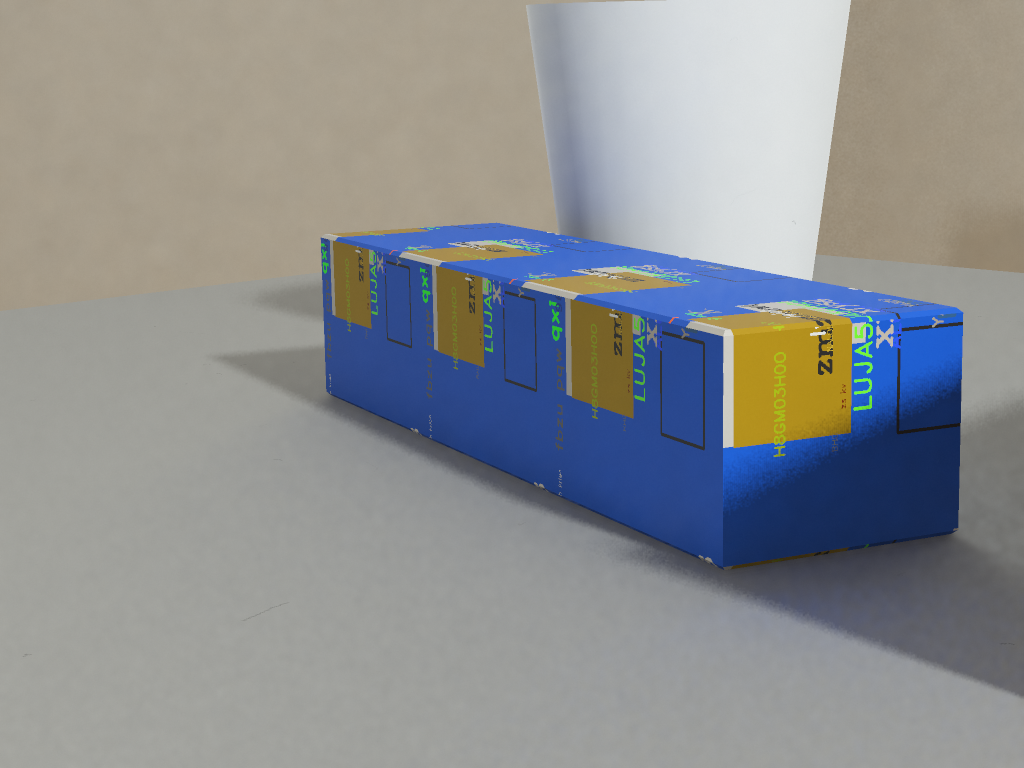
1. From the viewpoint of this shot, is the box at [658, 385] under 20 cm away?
No
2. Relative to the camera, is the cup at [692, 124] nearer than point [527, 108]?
Yes
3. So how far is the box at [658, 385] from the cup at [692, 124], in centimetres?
12.9 cm
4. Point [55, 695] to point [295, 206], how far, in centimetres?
279.8 cm
